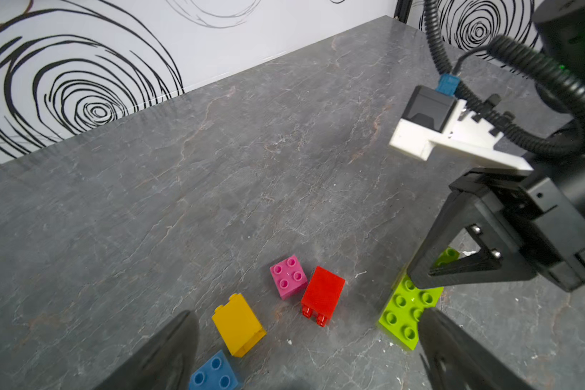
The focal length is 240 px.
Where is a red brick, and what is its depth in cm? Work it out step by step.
Pixel: (323, 295)
Edge pixels: (305, 290), (337, 303)
Size in the image = √((337 − 305)² + (303 − 290)²) = 35 px
True size ≈ 3.2 cm
Distance = focal length × true size / size in the image = 240 × 3.2 / 35 = 21.9 cm
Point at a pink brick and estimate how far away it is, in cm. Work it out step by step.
Pixel: (288, 276)
Edge pixels: (276, 284), (303, 270)
Size in the image = √((303 − 276)² + (284 − 270)²) = 30 px
True size ≈ 3.2 cm
Distance = focal length × true size / size in the image = 240 × 3.2 / 30 = 25.6 cm
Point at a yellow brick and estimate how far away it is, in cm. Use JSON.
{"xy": [238, 324], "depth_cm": 22.2}
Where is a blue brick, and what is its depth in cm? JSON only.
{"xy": [212, 380], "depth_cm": 20.8}
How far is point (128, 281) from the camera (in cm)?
27.6
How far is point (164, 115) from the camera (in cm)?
44.0
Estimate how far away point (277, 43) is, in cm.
53.9
